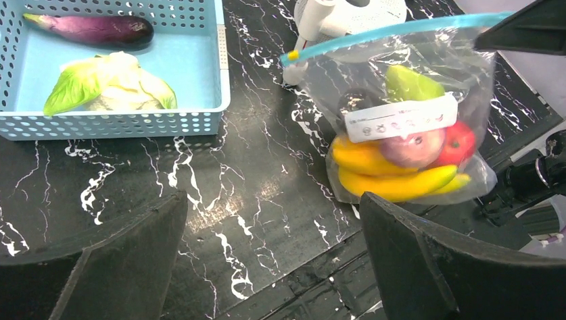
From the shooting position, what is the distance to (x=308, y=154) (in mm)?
461

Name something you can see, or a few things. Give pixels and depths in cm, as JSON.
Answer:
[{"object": "white label", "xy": [399, 118], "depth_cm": 31.9}]

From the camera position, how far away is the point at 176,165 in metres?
0.407

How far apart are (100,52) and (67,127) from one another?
0.157 metres

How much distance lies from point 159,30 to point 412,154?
0.430m

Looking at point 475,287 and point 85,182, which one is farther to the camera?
point 85,182

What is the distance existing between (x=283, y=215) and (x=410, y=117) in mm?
210

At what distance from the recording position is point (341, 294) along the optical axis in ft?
1.295

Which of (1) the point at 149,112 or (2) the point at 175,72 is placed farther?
(2) the point at 175,72

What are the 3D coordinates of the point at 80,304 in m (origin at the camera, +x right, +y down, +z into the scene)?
(-0.049, 0.035, 0.069)

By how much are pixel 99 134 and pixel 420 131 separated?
1.297ft

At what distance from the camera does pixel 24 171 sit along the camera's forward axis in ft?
1.181

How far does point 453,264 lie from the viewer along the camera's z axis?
2.85 inches

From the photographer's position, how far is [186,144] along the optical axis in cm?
42.2

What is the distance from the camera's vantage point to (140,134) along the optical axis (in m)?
0.395

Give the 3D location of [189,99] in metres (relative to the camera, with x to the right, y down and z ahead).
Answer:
(-0.145, -0.093, 0.449)

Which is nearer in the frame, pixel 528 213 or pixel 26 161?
pixel 26 161

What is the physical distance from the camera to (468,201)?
0.496 metres
